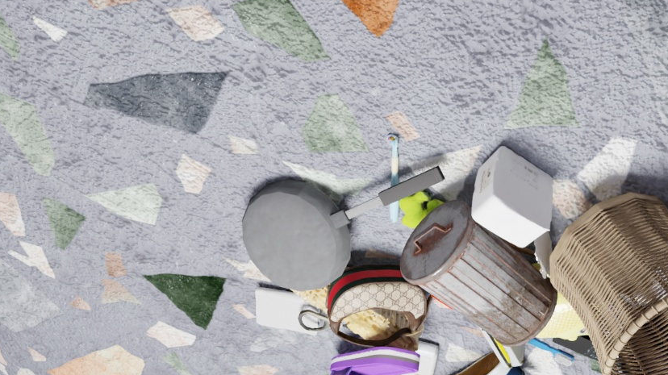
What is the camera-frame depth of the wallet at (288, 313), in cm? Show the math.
Edges: (254, 311), (322, 323)
Actual size across the line of sight ≈ 12.1 cm
Size in pixels = √((322 − 254)² + (323 − 311)²) = 69 px
Focal length ≈ 740 px
Distance from the camera = focal length × actual size ÷ size in pixels = 740 × 12.1 ÷ 69 = 129.8 cm
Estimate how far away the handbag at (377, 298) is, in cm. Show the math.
Edges: (326, 304), (428, 304)
Actual size across the line of sight ≈ 16.4 cm
Size in pixels = 428 − 326 = 102 px
Distance from the camera = focal length × actual size ÷ size in pixels = 740 × 16.4 ÷ 102 = 119.0 cm
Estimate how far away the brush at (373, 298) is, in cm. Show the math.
Edges: (324, 304), (429, 304)
Actual size across the line of sight ≈ 17.5 cm
Size in pixels = 429 − 324 = 105 px
Distance from the camera = focal length × actual size ÷ size in pixels = 740 × 17.5 ÷ 105 = 123.3 cm
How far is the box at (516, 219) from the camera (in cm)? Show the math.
Edges: (501, 146), (545, 277)
Actual size across the line of sight ≈ 18.7 cm
Size in pixels = √((545 − 501)² + (277 − 146)²) = 138 px
Distance from the camera = focal length × actual size ÷ size in pixels = 740 × 18.7 ÷ 138 = 100.3 cm
